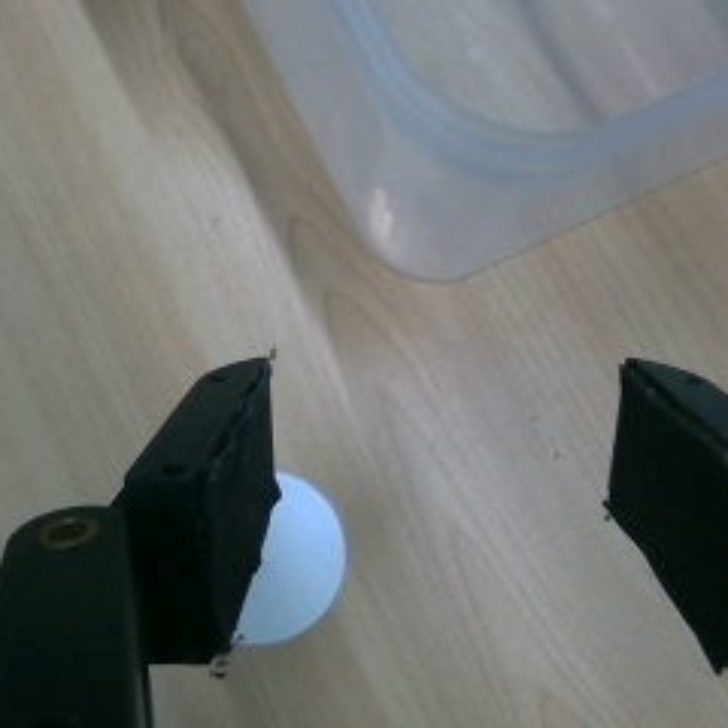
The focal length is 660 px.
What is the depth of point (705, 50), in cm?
25.3
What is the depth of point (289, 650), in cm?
20.1
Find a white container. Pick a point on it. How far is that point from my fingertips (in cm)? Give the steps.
Where the fingertips would meet: at (439, 402), depth ~ 11.2 cm
White container: at (292, 559), depth ~ 15.4 cm
Ahead = object depth - fingertip depth = 15.4 - 11.2 = 4.2 cm
Right of the fingertips ~ -3.1 cm
Down from the fingertips ~ 3.9 cm
Straight-line distance = sqrt(ahead**2 + right**2 + down**2) = sqrt(4.2**2 + (-3.1)**2 + 3.9**2) = 6.5 cm
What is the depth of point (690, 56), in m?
0.252
